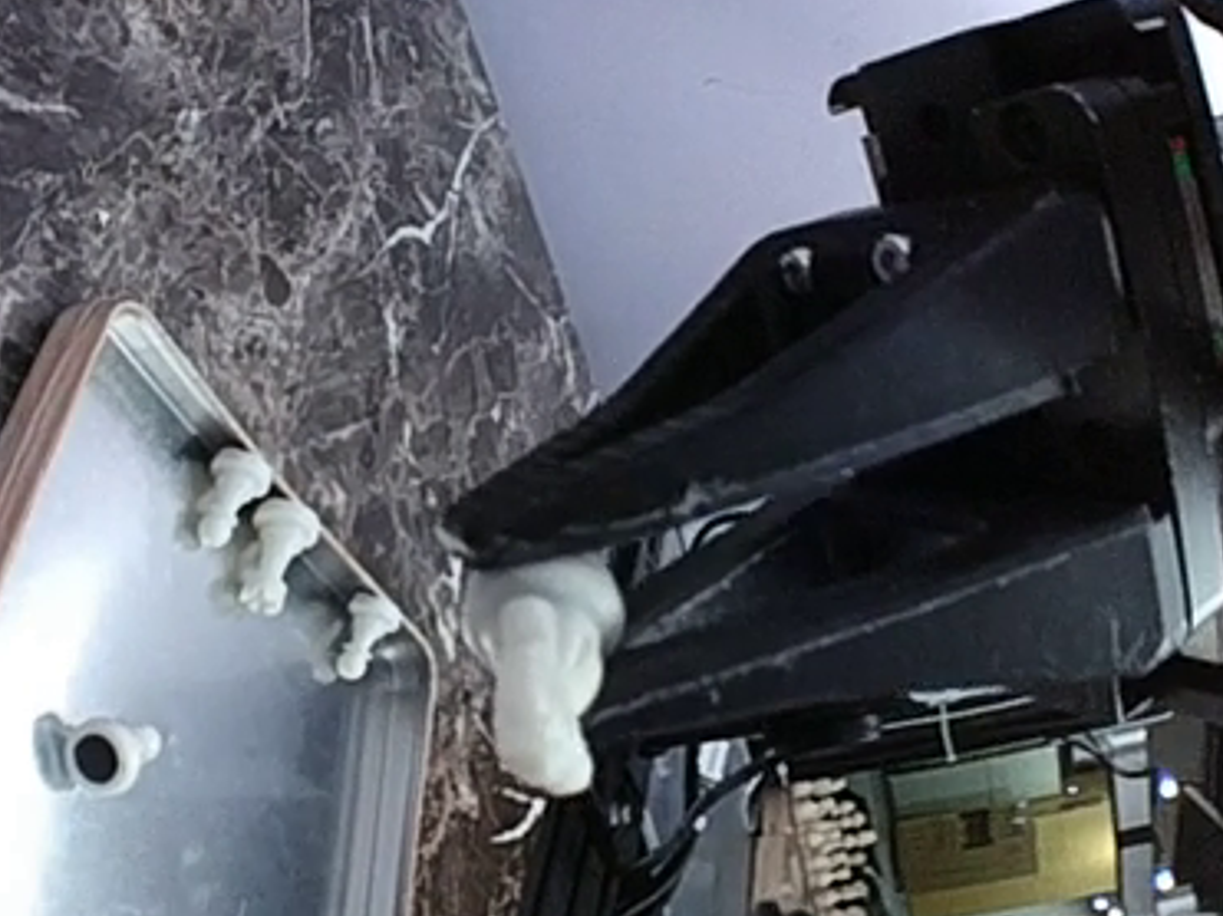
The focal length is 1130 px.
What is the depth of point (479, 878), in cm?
36.7
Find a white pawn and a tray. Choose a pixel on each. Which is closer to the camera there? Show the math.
White pawn: pixel (245, 479), depth ≈ 27.2 cm
Tray: pixel (143, 907), depth ≈ 21.2 cm
Compare the depths: 21.2 < 27.2
Answer: tray
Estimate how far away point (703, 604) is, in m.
0.13
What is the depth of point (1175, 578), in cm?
12.0
